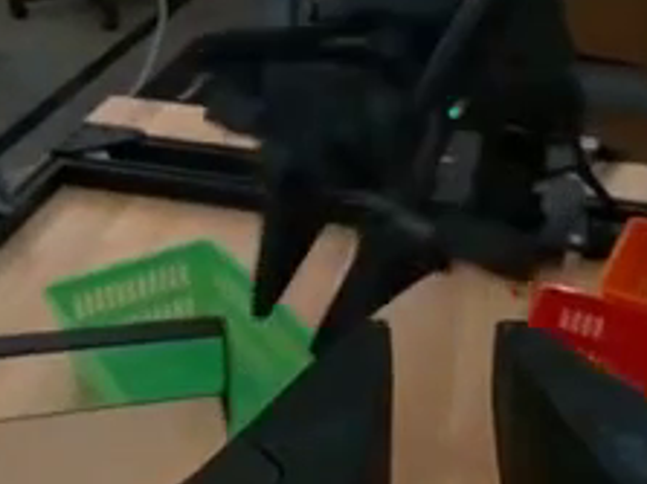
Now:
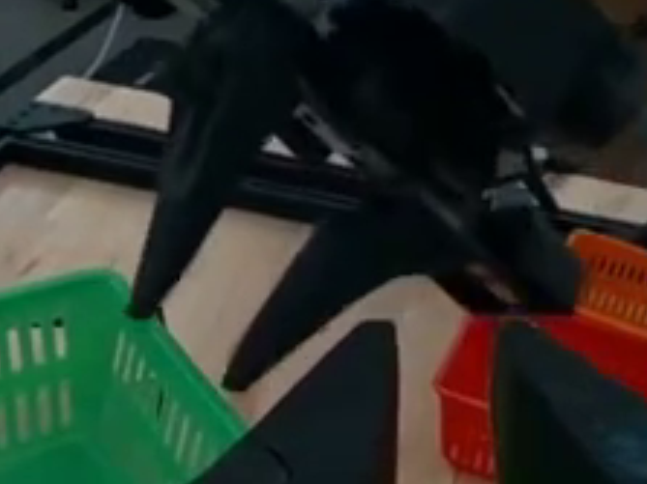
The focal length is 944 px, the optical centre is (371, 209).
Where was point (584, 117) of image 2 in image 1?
moved
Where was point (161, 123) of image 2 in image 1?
[209, 136]
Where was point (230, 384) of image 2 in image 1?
hidden
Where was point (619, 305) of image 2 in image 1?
out of view
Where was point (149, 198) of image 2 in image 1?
[206, 212]
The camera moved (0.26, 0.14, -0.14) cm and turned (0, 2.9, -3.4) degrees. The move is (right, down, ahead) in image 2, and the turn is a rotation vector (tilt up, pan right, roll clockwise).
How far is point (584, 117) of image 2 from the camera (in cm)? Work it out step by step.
Same point in image 1: it moved, so can't triangulate
Depth by eye ≈ 24.9 cm
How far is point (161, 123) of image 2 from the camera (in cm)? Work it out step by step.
Same point in image 1: (209, 136)
Lens distortion: small
Corrected for the turn = (209, 136) rotated by (0, -2.9, 3.4) degrees = (164, 124)
Shift in x = 164 - 161 = 3 px, too small to triangulate
Depth by eye ≈ 86.0 cm
